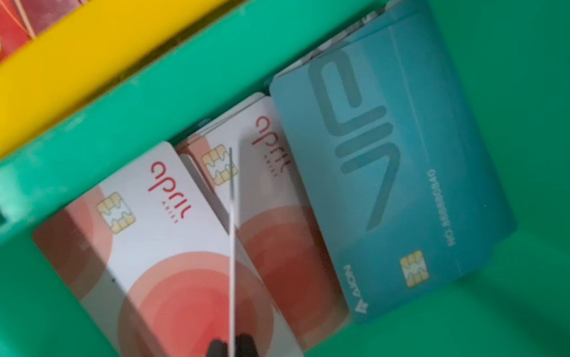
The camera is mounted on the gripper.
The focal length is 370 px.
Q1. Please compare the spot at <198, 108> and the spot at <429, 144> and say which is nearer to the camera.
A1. The spot at <198, 108> is nearer the lens.

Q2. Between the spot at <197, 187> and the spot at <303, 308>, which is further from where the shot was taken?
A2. The more distant is the spot at <303, 308>.

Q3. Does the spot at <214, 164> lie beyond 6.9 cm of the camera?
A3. yep

